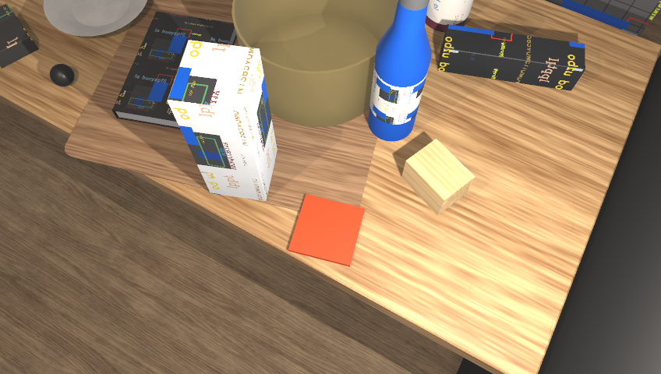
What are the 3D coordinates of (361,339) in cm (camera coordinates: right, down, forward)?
(6.8, 33.7, 119.0)

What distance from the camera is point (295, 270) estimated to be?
4.128 feet

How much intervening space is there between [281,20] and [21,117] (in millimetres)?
1018

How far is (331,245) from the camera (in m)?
0.624

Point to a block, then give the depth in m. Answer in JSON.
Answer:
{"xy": [436, 176], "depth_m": 0.620}

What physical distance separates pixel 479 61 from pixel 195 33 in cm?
38.7

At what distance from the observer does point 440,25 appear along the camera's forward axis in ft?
2.496

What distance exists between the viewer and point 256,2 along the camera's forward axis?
27.69 inches

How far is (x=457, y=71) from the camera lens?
2.407ft

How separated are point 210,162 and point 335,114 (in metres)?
0.179

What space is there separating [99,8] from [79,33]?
6.4cm

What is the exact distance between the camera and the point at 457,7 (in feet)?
2.388

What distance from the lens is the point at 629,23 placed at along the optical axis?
1.027 m

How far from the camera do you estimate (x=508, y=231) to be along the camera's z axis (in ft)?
2.092

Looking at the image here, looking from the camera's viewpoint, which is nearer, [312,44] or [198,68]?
[198,68]

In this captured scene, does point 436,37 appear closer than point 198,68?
No

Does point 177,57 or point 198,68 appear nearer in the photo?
point 198,68

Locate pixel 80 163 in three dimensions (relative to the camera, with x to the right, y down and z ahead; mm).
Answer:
(-642, -61, 1383)
